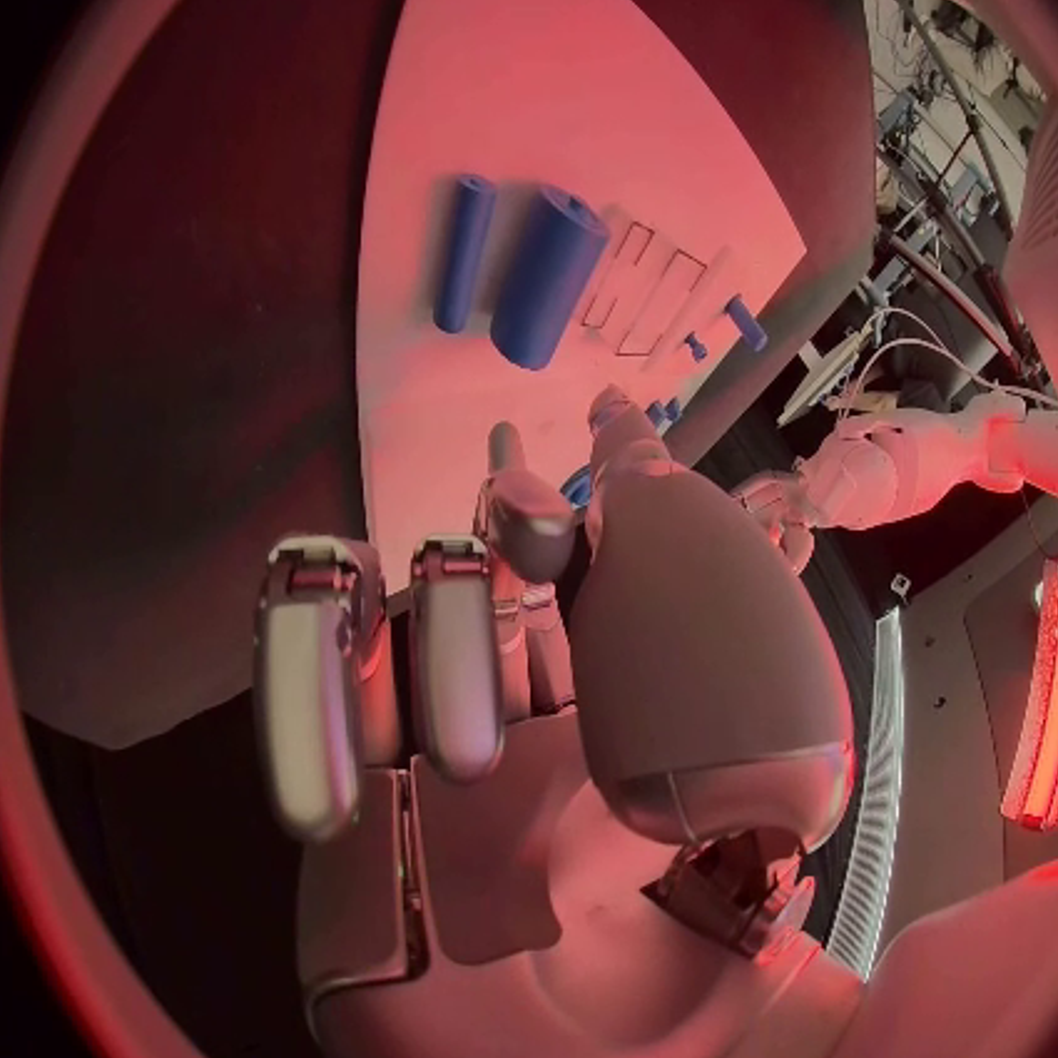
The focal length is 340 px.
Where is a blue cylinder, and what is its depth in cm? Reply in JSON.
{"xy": [563, 242], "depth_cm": 10.9}
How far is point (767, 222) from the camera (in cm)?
20.4
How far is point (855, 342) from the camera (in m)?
1.094
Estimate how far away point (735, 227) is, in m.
0.191
